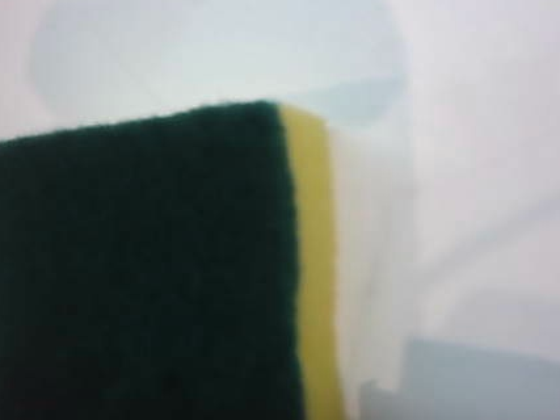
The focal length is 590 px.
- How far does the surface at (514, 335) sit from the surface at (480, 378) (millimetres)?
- about 11 millimeters
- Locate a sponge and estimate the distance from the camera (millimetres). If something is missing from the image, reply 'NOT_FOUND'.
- (139, 326), 114 millimeters
